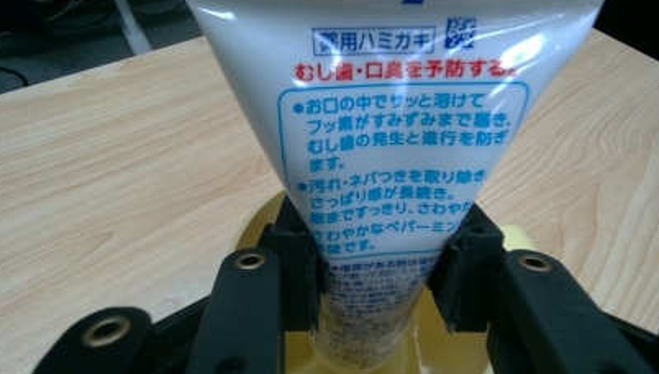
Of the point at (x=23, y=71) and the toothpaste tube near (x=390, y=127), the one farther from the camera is the point at (x=23, y=71).
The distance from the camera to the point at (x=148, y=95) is 0.297m.
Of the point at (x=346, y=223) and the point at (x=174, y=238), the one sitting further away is the point at (x=174, y=238).
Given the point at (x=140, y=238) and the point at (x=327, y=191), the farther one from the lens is the point at (x=140, y=238).
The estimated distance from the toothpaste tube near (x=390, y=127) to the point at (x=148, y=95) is 0.296m.
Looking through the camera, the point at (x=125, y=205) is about 0.234m away.
